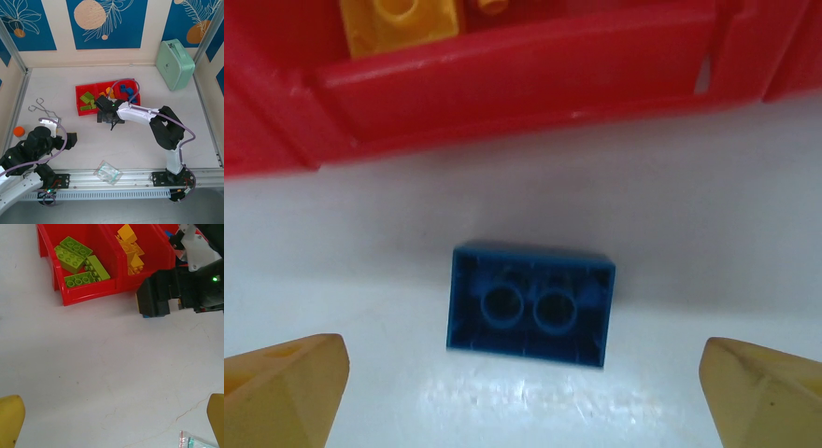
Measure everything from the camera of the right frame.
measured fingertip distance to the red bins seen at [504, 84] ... 6.7 centimeters
